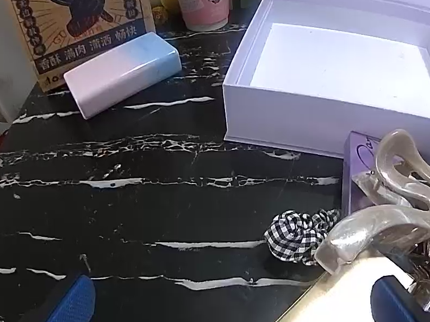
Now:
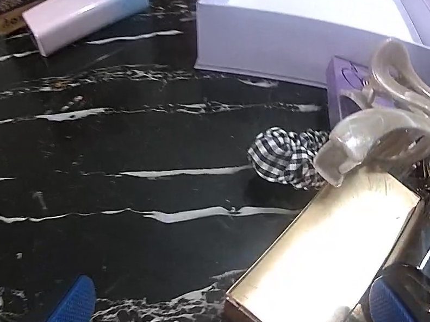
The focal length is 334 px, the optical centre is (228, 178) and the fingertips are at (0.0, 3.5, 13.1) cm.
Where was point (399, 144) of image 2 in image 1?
[397, 233]
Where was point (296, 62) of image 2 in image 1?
[317, 135]
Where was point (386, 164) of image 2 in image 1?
[385, 248]
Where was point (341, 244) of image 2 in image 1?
out of view
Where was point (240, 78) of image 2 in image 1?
[265, 150]
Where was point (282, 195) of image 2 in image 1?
[295, 269]
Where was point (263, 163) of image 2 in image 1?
[276, 245]
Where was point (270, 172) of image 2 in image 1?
[282, 253]
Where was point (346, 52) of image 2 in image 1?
[363, 126]
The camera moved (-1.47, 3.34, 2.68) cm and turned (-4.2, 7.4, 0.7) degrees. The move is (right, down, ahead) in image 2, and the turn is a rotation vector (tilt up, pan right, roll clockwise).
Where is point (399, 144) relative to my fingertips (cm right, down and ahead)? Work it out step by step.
Match in image 1: (397, 233)
Lens distortion: too large to triangulate
Depth ≈ 14.6 cm
Right of the camera ≈ 8.3 cm
Down from the camera ≈ -1.6 cm
From the fingertips = (right, down, depth) − fingertips = (8.3, -1.6, 14.6) − (0.0, 3.5, 13.1) = (8.3, -5.1, 1.5) cm
If I closed now, would that point be between the fingertips? no
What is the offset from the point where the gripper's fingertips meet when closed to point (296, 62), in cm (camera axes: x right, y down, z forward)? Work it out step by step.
Match in image 1: (317, 135)
Lens distortion: too large to triangulate
Depth ≈ 23.3 cm
Right of the camera ≈ 5.0 cm
Down from the camera ≈ -8.6 cm
From the fingertips = (right, down, depth) − fingertips = (5.0, -8.6, 23.3) − (0.0, 3.5, 13.1) = (5.0, -12.1, 10.2) cm
If I closed now, would that point be between the fingertips? no
